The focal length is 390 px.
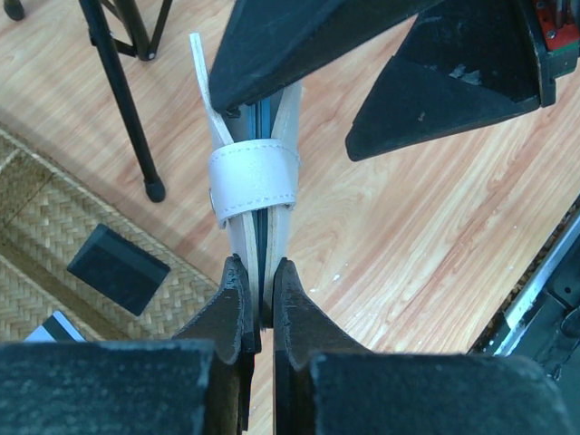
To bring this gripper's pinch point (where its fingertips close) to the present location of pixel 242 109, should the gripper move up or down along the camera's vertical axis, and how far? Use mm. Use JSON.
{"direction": "up", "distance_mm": 53}

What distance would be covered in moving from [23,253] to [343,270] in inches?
11.99

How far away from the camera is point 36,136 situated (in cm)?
39.0

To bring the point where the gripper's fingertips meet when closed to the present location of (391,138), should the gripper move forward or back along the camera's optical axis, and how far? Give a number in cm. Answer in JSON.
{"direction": "forward", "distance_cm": 3.0}

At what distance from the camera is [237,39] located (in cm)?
10.8

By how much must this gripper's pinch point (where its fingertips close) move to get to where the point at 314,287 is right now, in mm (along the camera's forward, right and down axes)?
(227, 32, 48)

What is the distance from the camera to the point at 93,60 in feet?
1.369

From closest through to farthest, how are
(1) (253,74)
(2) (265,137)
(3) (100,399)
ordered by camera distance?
(3) (100,399) < (1) (253,74) < (2) (265,137)

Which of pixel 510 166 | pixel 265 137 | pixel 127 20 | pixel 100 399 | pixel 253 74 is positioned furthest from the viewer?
pixel 510 166

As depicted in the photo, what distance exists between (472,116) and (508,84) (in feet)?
0.055

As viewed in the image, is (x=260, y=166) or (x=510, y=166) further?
(x=510, y=166)

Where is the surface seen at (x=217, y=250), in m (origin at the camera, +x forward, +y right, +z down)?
(0.377, -0.071, 0.032)

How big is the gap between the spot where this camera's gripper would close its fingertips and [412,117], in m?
0.092

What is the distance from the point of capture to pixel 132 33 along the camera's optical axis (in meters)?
0.373

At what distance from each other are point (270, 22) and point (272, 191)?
47 millimetres

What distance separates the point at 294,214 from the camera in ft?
1.286

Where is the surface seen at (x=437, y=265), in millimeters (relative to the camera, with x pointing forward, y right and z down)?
(391, 144, 47)

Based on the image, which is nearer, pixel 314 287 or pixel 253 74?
pixel 253 74

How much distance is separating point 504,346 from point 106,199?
41.0 cm

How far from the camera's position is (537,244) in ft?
1.331

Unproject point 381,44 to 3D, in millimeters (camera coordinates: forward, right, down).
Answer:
(450, 104, -196)

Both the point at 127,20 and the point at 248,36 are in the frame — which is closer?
the point at 248,36

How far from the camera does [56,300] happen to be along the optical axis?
0.296 meters

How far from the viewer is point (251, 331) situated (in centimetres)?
8.2

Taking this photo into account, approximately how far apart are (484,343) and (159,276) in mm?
315

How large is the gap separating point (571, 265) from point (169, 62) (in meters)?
0.465

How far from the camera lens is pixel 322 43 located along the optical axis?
0.093m
